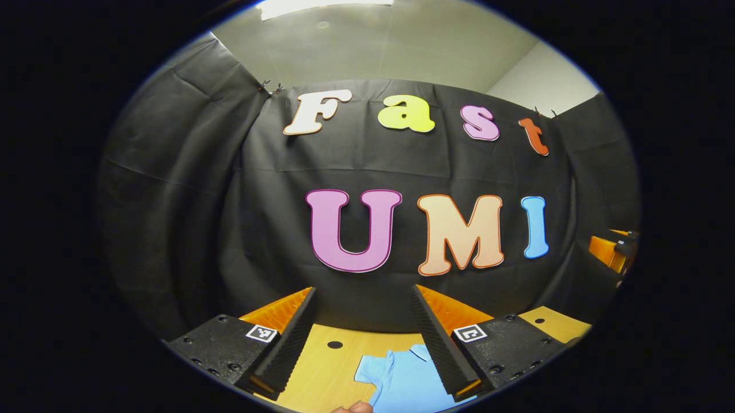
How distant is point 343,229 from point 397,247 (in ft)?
0.594

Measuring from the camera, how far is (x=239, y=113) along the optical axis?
607 millimetres

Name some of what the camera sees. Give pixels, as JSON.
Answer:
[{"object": "table", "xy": [321, 368]}, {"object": "booth wall", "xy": [189, 190]}]

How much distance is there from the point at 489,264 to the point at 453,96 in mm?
839

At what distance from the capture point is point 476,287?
493 mm

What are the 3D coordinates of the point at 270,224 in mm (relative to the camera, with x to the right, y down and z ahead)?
(-344, 68, 584)

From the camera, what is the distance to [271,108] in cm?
70.4

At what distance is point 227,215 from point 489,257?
1000 mm

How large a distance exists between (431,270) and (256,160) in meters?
0.796

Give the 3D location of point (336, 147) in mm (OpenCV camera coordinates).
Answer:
(-109, -240, 620)

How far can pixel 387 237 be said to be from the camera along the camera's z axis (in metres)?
0.543

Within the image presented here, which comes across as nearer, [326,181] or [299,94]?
[326,181]

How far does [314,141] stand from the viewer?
62.8cm

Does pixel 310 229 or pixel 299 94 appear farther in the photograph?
pixel 299 94

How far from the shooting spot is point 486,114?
64.3cm

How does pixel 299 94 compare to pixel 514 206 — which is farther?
pixel 299 94

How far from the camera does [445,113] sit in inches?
25.34

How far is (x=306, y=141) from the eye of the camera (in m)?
0.630
